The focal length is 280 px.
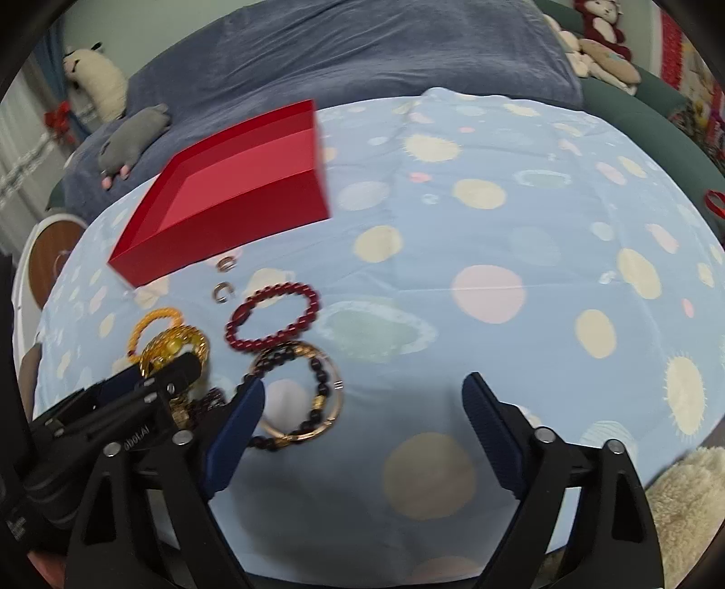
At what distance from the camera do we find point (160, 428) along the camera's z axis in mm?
90

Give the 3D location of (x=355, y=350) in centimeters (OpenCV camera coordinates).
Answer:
(-0.5, 2.6, 16.0)

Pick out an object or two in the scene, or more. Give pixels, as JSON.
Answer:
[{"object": "dark bead bracelet", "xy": [297, 394]}]

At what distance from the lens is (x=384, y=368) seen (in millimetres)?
152

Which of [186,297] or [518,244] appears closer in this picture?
[518,244]

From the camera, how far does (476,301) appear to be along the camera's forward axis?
0.162m

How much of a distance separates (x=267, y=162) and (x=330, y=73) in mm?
770

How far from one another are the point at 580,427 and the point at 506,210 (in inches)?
6.77

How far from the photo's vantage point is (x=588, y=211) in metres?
0.186

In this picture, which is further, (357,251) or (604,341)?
(357,251)

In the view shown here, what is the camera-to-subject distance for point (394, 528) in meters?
0.105

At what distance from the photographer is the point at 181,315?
20.1 centimetres

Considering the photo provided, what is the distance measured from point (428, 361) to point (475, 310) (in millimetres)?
43

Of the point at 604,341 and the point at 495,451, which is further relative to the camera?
the point at 604,341

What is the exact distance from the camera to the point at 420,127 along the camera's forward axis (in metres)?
0.295

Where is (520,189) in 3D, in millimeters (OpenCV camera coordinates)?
(144, -106, 212)

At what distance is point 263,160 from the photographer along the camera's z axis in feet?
1.059

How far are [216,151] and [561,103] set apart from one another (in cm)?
114.2
